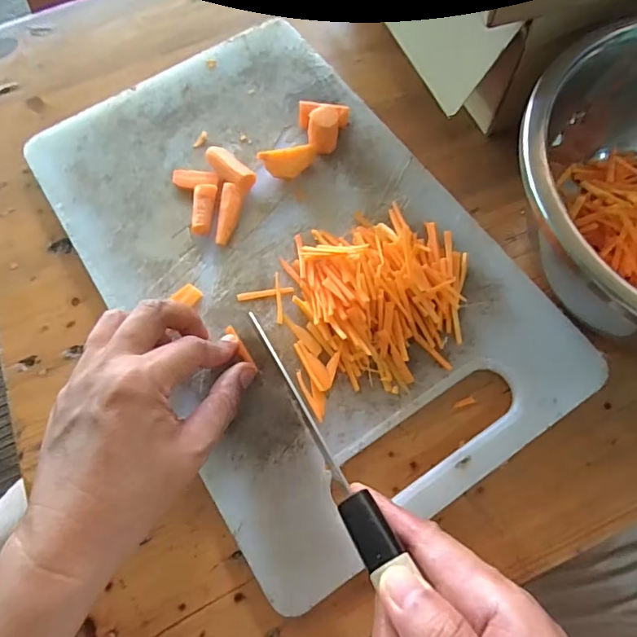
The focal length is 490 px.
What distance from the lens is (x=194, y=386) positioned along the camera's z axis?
1.032ft

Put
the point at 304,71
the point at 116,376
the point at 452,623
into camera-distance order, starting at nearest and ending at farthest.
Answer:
the point at 452,623 → the point at 116,376 → the point at 304,71

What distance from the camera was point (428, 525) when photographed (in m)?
0.221

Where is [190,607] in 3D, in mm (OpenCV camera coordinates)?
(-73, 164, 280)

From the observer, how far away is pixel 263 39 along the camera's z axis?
0.434m

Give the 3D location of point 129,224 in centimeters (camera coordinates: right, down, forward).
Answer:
(-14.1, -7.0, 36.5)

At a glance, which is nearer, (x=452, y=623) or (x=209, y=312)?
(x=452, y=623)

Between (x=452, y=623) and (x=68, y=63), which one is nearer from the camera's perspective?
(x=452, y=623)

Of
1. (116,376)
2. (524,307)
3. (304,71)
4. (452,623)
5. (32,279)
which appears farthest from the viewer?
(304,71)

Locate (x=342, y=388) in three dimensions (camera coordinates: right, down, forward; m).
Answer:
(0.015, 0.044, 0.313)

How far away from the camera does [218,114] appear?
40.4 centimetres

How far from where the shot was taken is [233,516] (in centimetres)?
28.5

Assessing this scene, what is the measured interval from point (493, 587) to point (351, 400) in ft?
0.450

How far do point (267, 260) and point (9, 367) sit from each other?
0.629 feet

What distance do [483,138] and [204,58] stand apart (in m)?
0.248

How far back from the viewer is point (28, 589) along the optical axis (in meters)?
0.216

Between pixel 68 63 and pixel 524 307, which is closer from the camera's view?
pixel 524 307

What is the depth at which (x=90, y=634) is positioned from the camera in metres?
0.276

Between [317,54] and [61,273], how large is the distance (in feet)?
0.915

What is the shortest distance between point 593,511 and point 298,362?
19.9 cm

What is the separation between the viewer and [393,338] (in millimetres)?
317

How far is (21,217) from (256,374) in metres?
0.236

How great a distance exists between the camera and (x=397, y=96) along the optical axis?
1.379ft
